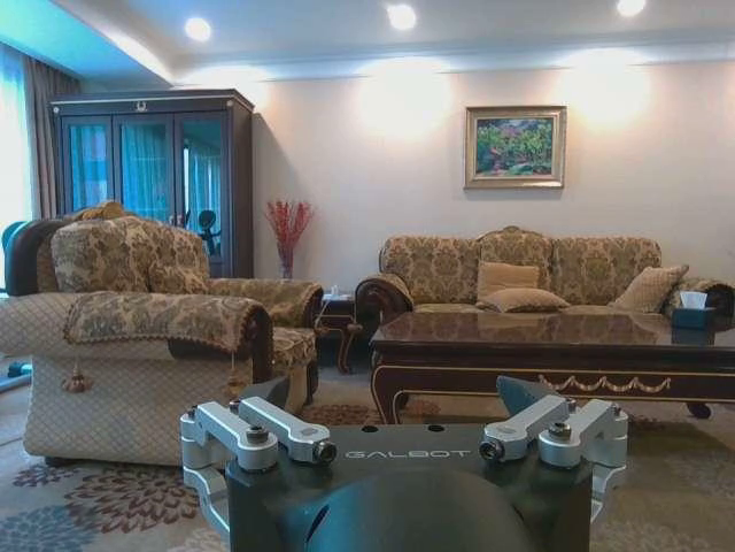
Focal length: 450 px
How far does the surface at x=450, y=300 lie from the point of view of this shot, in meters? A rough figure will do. 3.5 m.
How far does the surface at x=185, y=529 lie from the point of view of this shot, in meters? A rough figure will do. 1.4 m.
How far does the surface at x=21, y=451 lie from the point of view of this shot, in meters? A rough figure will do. 1.9 m.
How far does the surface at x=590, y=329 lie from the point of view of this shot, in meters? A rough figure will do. 1.9 m.
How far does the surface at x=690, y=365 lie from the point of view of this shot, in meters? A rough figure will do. 1.6 m.
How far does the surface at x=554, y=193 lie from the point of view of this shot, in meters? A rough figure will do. 3.7 m.
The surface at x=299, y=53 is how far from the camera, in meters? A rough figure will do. 3.9 m.
